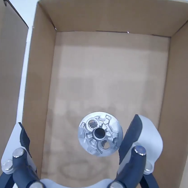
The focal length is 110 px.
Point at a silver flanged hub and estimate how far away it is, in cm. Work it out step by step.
Location: (100, 135)
Endpoints: (78, 134), (122, 134)
Apparent size = 122 − 78 = 44 px
Physical size ≈ 4.3 cm
Distance from the camera = focal length × physical size / apparent size = 110 × 4.3 / 44 = 10.8 cm
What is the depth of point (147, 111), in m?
0.174
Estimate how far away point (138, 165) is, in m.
0.069
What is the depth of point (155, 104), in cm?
17.1
